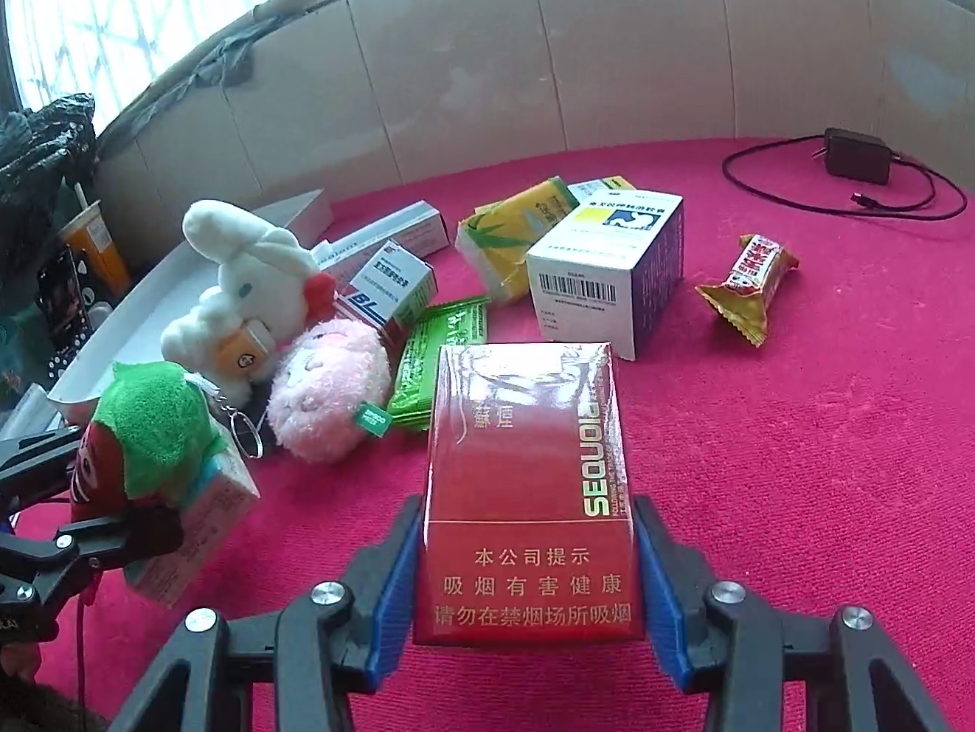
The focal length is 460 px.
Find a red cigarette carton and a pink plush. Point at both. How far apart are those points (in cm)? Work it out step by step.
Red cigarette carton: at (529, 477), depth: about 11.0 cm
Pink plush: at (327, 395), depth: about 17.9 cm
Difference across the image: about 8.6 cm
Depth difference = 17.9 - 11.0 = 6.9 cm
Total distance = sqrt(difference across the image^2 + depth difference^2) = sqrt(8.6^2 + 6.9^2) = 11.0 cm
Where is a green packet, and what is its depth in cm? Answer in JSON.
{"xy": [420, 377], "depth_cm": 20.7}
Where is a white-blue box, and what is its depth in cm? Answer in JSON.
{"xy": [607, 264], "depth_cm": 17.9}
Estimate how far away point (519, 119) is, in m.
0.438
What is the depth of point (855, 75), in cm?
33.5
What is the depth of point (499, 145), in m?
0.460
